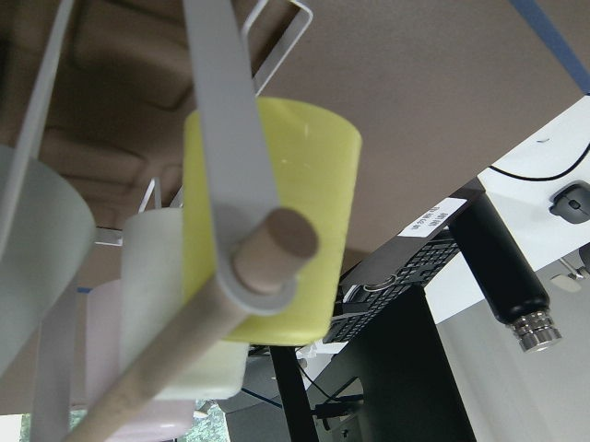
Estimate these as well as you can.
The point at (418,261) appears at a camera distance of 0.733 m.
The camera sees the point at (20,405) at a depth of 0.612 m.
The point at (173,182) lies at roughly 0.311 m from the camera.
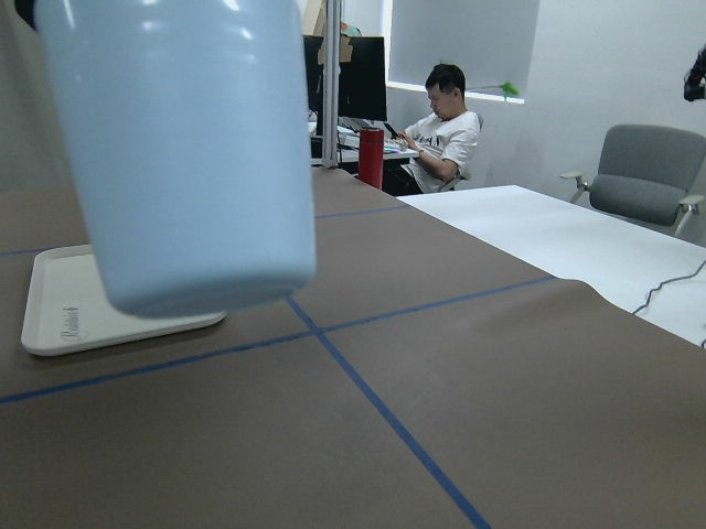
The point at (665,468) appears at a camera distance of 0.421 m.
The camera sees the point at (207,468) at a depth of 0.404 m.
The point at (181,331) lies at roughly 0.589 m from the camera.
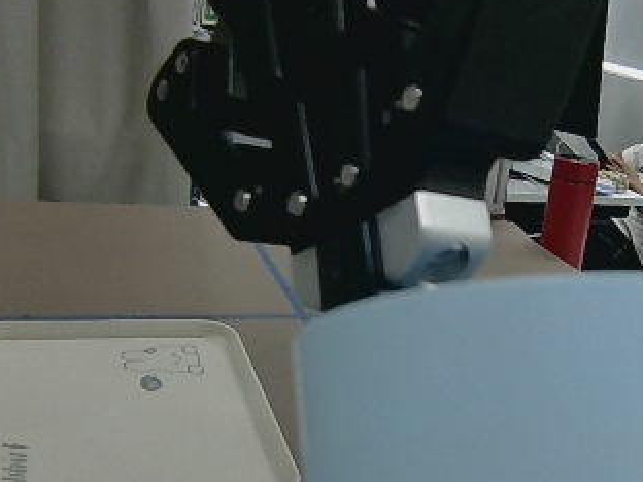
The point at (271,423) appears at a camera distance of 0.717 m.
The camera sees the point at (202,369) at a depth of 0.814 m.
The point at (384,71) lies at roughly 0.174 m from the camera.
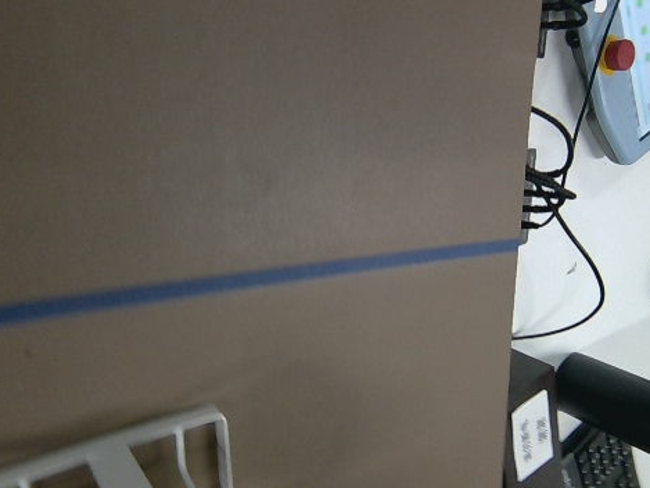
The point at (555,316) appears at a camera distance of 0.697 m.
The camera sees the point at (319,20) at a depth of 0.362 m.
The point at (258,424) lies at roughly 0.393 m from the camera.
